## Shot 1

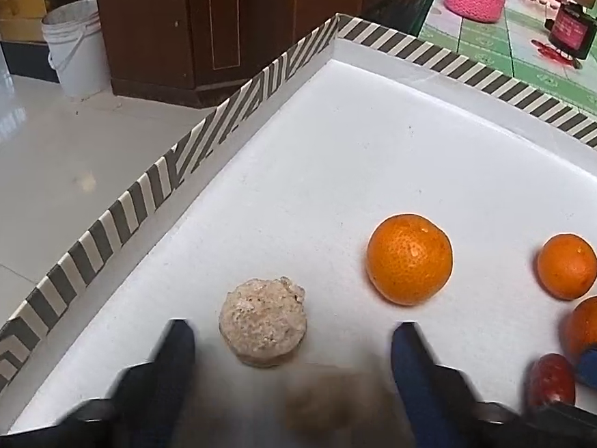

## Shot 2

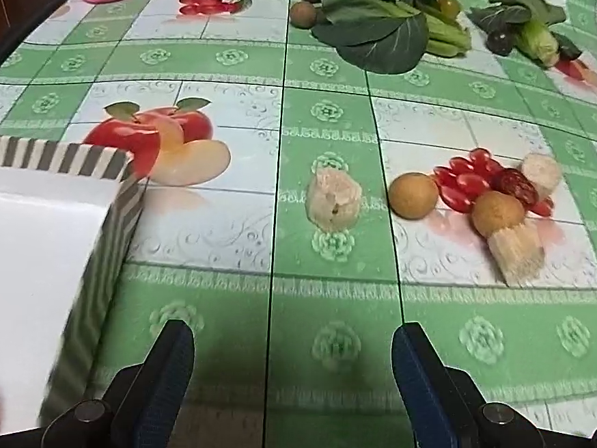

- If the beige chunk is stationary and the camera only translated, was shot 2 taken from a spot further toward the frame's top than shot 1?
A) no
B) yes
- A
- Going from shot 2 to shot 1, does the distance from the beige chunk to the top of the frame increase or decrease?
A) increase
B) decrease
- A
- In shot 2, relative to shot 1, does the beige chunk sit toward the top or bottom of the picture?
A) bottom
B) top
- B
